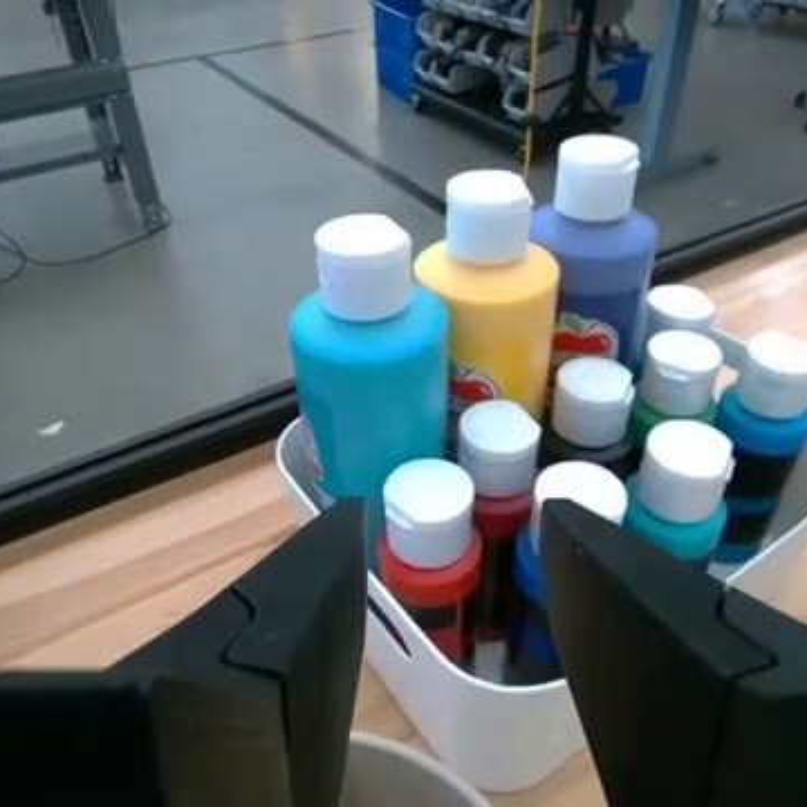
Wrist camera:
* **gripper tip distance to the white tray at (503, 731):** 5.0 inches
